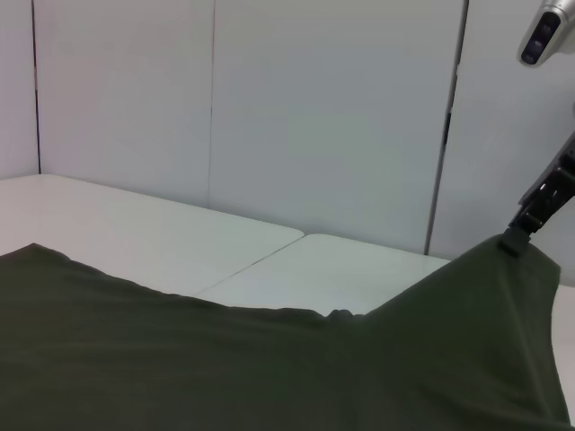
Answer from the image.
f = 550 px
Q: Find the real distance, not the image one, between the spot at pixel x=112, y=13 and the spot at pixel x=196, y=125.
1) 229 millimeters 2) 163 millimeters 3) 322 millimeters 4) 452 millimeters
A: 1) 229 millimeters
Q: Along the optical axis, what's the offset from the spot at pixel x=384, y=154 to the spot at pixel x=112, y=13?
1) 89 millimeters 2) 145 millimeters
A: 2) 145 millimeters
Q: Does the camera see the spot at pixel x=329, y=378 from a shorter distance than the spot at pixel x=307, y=113?
1) No 2) Yes
A: 2) Yes
Q: Tell me the distance from the viewpoint to the spot at pixel x=196, y=125.
1) 403 millimeters 2) 866 millimeters
A: 2) 866 millimeters
Q: What distance is the spot at pixel x=365, y=158 from the camera at?
1) 4658 millimeters 2) 1385 millimeters 3) 756 millimeters 4) 2540 millimeters
A: 3) 756 millimeters
Q: How far into the scene is the spot at pixel x=117, y=355, counting from the camera?
1) 956 millimeters 2) 440 millimeters
A: 2) 440 millimeters
